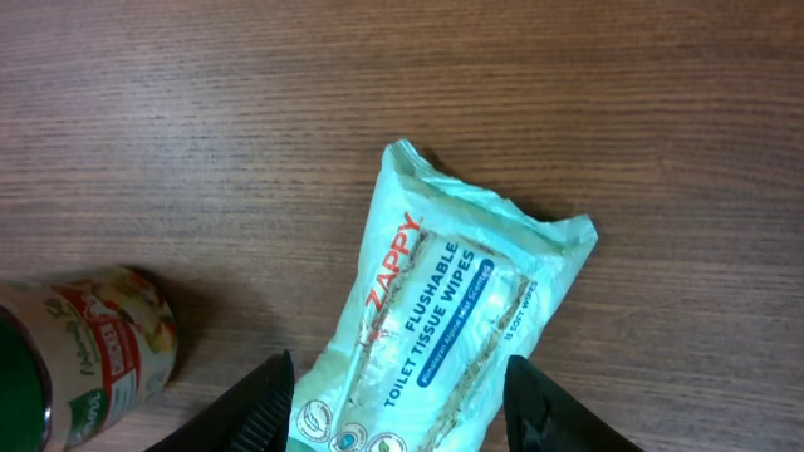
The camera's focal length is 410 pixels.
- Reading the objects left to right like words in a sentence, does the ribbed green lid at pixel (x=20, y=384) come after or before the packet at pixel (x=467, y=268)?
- before
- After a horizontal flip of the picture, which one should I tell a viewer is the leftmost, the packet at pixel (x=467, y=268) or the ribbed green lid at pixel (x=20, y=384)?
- the packet
